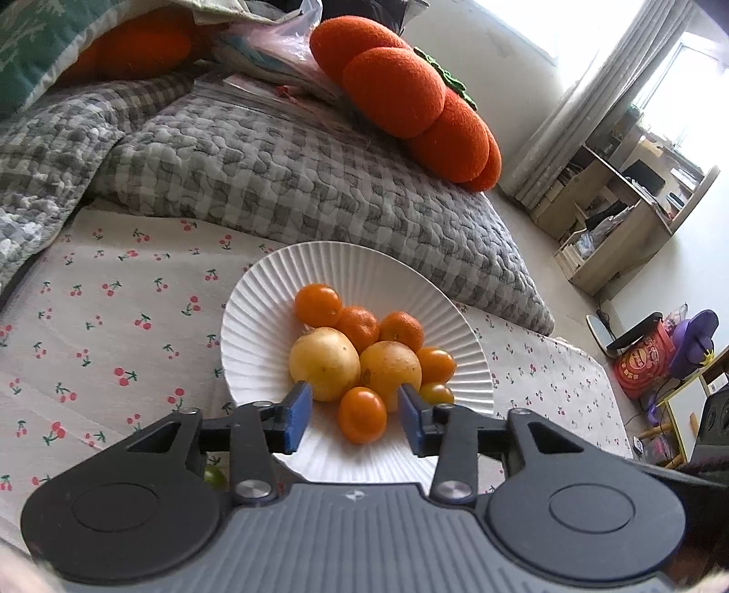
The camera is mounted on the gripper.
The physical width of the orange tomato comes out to 3.1 centimeters.
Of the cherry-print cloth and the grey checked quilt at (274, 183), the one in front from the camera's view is the cherry-print cloth.
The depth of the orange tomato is 19.8 centimeters.
